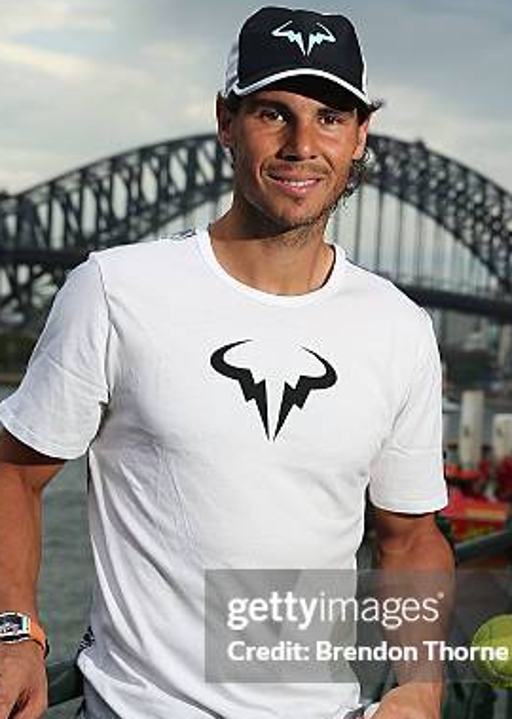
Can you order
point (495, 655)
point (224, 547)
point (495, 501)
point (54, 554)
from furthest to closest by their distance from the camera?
point (54, 554)
point (495, 501)
point (495, 655)
point (224, 547)

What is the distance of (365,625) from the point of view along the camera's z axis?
3427 millimetres

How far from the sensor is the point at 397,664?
208 cm

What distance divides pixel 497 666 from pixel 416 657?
839 millimetres

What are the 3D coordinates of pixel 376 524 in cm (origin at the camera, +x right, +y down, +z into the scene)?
(18, 24, 216)

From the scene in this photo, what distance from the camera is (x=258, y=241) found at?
6.38 ft

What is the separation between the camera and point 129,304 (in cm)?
186

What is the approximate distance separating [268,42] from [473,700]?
197 centimetres

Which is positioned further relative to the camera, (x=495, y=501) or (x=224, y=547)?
(x=495, y=501)

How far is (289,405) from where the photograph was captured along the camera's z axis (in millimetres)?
1844

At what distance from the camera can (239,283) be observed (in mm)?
1927

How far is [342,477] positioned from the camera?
190cm

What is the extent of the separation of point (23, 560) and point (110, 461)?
17 centimetres

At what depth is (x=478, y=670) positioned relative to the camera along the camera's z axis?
2956 millimetres

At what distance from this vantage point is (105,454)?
189 cm

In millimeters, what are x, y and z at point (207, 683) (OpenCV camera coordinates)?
(-59, 393, 1791)

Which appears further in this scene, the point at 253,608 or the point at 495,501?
the point at 495,501

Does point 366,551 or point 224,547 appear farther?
point 366,551

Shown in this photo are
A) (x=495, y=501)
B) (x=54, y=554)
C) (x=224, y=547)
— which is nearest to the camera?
(x=224, y=547)

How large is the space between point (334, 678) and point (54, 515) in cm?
3180

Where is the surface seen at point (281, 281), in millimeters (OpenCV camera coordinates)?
(33, -101, 1943)

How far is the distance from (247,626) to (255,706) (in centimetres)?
10

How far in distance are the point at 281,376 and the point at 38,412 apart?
31 centimetres
